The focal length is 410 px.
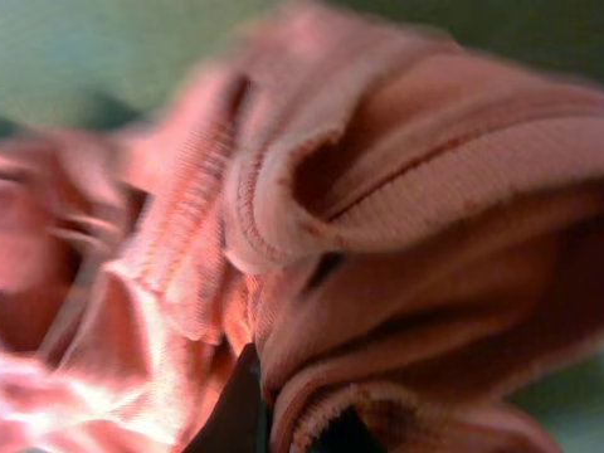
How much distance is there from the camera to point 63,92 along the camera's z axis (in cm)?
22.3

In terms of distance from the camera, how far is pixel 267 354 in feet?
0.258

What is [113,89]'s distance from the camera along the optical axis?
208 mm

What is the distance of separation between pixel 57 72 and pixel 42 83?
1.5 cm

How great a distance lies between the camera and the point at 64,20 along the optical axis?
0.710 feet

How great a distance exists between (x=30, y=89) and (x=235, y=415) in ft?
0.837

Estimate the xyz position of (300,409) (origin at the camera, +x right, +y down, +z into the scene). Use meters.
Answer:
(0.000, 0.028, 0.063)

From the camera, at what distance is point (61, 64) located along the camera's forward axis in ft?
0.727

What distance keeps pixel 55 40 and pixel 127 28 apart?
0.056 m

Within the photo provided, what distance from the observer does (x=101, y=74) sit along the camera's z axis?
0.690 feet

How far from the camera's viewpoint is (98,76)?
0.211 metres

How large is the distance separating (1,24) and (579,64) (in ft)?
0.982

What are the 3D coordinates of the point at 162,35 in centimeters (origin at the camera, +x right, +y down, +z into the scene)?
(-6.7, -9.1, 19.1)

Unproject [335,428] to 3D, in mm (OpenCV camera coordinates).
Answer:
(5, 29, 58)

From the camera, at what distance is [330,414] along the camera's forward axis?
62 millimetres

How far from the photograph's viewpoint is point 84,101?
0.713 ft
